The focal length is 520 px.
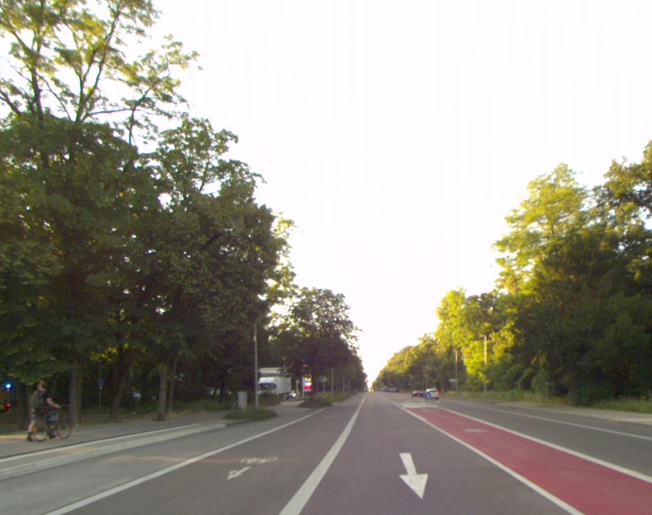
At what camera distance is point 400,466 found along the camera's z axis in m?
9.87

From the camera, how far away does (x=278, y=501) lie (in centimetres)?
724

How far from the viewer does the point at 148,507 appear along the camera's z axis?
24.6 feet

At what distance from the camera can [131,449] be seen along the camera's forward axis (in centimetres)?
1535

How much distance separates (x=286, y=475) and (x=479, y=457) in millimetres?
4305

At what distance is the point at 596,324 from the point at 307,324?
24500 mm

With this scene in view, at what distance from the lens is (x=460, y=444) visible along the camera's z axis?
13.2 meters

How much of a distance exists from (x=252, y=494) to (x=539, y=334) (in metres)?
28.6

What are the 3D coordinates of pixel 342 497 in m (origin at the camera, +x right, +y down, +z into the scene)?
(0.25, 3.60, 7.29)

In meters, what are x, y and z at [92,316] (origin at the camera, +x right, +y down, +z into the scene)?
(-10.29, 2.83, 24.58)

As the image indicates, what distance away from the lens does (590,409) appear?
29.7 metres

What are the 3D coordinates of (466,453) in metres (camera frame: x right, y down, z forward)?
(3.37, 4.57, 11.35)

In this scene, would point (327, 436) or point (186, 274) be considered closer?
point (327, 436)

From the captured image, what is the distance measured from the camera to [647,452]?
11074mm

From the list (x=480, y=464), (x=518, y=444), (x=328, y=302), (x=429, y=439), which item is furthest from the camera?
(x=328, y=302)

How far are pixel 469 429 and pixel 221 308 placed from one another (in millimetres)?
13015

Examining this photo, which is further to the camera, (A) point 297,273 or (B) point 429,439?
(A) point 297,273

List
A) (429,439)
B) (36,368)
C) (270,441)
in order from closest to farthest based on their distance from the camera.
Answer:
(429,439), (270,441), (36,368)

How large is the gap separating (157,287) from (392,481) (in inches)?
818

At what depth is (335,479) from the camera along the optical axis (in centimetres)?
878

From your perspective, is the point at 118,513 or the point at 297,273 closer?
the point at 118,513

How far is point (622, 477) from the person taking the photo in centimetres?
784

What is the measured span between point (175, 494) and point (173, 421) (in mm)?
19620
